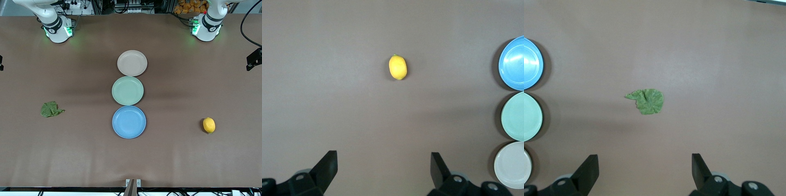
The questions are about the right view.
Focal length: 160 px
Work out how far the mint-green plate located at (531, 117) is from the camera's viewpoint. Give it in centimeters. 60.2
How far apart are the blue plate located at (531, 63) and the dark green lettuce located at (648, 101) in real space, point to point? Give it in centimeters. 46.1
Distance of the spot at pixel (735, 113) from the lens? Give it in centimeters. 64.2
distance the mint-green plate located at (531, 117) and the spot at pixel (747, 179)
Give it in centimeters. 91.3
Where along the depth axis is the dark green lettuce located at (648, 101), counting from the camera? Give it in centimeters. 62.3
